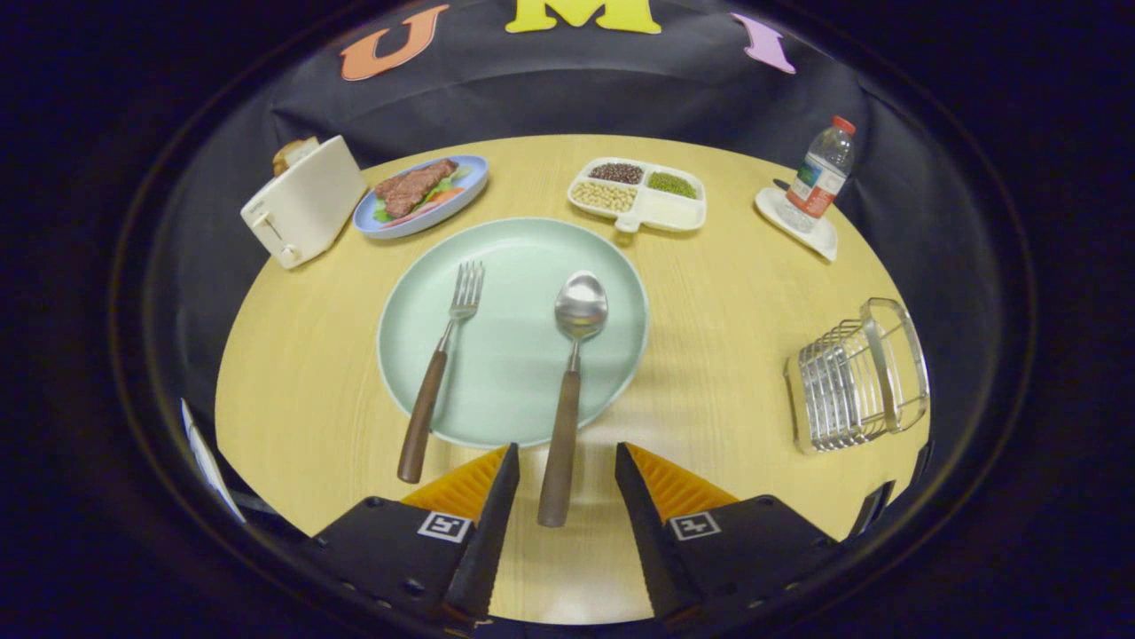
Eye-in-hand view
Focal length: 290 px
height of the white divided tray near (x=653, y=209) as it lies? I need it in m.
0.019 m.
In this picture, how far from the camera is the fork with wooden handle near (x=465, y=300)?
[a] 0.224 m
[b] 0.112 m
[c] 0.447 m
a
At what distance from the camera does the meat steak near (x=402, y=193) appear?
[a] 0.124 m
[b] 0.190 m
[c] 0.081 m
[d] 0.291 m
d
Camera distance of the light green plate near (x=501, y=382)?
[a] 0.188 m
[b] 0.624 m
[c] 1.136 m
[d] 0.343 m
a
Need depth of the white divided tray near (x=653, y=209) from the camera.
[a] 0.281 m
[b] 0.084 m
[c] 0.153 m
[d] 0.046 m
a
